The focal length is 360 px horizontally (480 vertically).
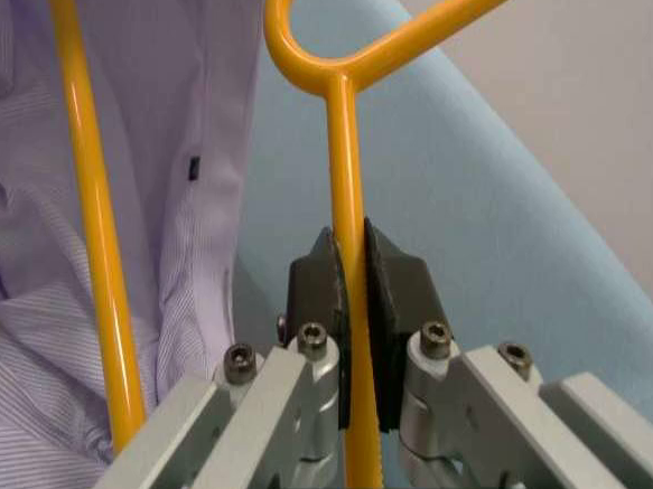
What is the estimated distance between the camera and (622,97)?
1.553ft

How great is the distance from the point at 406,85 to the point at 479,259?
165 mm

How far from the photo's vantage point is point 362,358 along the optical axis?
4.90 inches

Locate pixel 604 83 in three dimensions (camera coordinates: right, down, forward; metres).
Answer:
(0.357, -0.155, 0.479)

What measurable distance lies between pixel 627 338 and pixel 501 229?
14.1 centimetres

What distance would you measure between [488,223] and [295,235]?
0.226m

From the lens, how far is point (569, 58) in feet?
1.611

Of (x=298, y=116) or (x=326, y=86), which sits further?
(x=298, y=116)

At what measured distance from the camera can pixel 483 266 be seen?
1.296ft

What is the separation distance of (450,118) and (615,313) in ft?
0.719

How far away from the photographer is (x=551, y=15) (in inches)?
19.50

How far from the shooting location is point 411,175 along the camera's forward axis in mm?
417

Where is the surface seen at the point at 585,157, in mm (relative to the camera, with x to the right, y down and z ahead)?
(342, -86, 491)

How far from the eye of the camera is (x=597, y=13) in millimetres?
477

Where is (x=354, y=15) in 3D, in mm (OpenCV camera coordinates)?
(32, -201, 432)

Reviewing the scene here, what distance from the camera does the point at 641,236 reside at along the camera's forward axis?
0.473 m

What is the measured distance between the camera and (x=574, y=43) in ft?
1.603

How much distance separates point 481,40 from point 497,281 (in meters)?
0.283

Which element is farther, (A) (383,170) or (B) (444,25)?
(A) (383,170)

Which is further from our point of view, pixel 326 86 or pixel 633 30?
pixel 633 30

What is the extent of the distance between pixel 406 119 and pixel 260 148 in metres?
0.187
